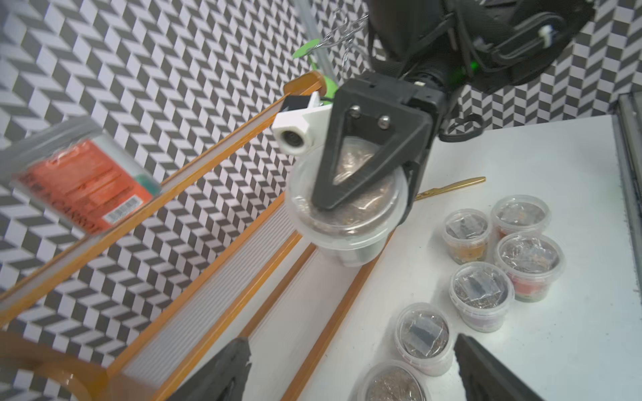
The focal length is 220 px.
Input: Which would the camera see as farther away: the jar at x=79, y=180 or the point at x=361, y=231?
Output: the jar at x=79, y=180
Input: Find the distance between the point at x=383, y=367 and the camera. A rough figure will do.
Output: 26 cm
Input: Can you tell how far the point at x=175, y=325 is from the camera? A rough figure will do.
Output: 30 cm
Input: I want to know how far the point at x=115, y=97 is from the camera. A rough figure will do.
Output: 43 cm
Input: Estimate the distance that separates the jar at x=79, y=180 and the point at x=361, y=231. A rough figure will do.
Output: 27 cm
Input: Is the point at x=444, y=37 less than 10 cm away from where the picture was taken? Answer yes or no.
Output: no
